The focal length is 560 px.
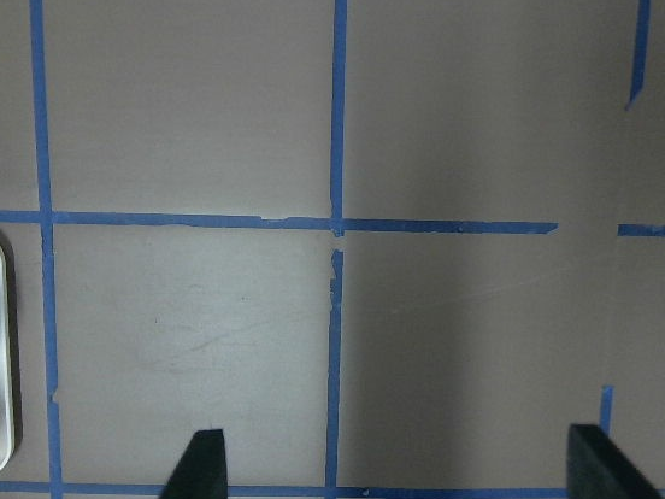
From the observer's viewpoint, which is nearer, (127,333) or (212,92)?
(212,92)

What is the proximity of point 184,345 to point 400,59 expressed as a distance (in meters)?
0.299

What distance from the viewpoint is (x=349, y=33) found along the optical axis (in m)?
0.444

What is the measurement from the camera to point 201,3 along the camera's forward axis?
44.2 cm

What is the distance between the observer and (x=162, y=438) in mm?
496

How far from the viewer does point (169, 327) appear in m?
0.482

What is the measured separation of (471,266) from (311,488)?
24.2 centimetres

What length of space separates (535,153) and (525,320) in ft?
0.465

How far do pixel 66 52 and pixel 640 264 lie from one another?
505 mm

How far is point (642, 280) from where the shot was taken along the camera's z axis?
47.1 cm

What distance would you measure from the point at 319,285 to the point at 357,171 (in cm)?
10.1

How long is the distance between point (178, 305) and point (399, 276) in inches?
7.42

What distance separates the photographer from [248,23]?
444mm

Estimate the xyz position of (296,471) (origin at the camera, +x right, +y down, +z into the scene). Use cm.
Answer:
(-3.1, 19.7, 50.0)

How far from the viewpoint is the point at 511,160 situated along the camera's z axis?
1.502 ft

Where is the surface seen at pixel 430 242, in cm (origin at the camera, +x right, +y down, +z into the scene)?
(8.3, -0.6, 46.9)

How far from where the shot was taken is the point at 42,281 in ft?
1.565

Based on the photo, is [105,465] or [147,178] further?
[105,465]

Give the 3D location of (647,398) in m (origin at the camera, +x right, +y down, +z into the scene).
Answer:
(0.278, 0.132, 0.487)

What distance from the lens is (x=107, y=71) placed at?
451 millimetres
